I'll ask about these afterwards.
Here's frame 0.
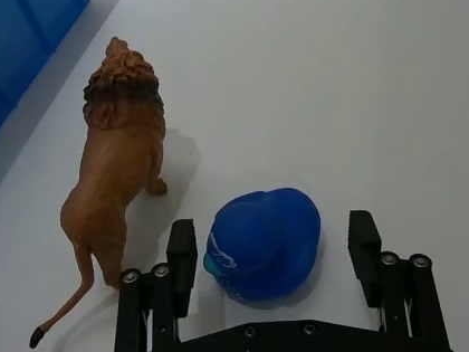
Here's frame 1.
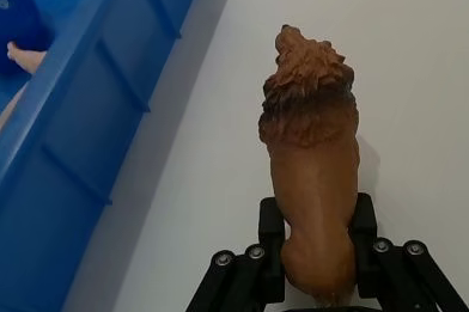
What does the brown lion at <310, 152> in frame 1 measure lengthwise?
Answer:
roughly 0.086m
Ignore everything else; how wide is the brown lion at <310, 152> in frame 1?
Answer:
roughly 0.031m
